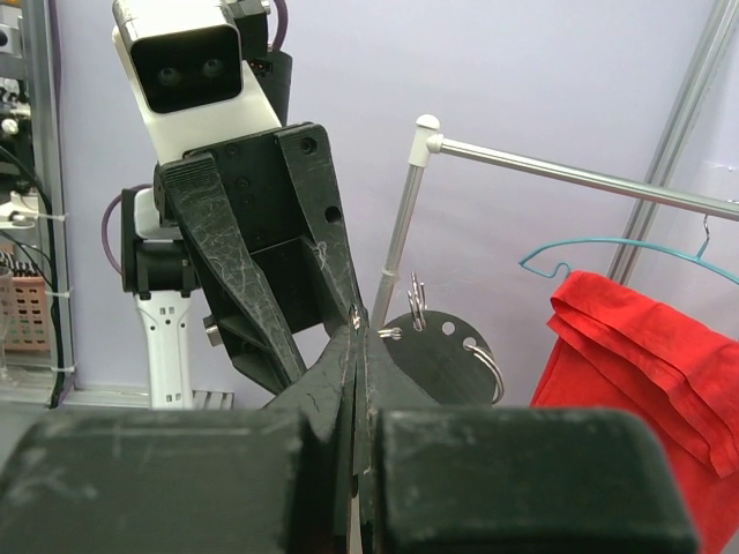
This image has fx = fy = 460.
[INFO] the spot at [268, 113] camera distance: 21.0cm
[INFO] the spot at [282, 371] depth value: 17.8cm
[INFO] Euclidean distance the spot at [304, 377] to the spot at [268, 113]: 15.2cm
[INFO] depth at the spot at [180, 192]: 18.2cm
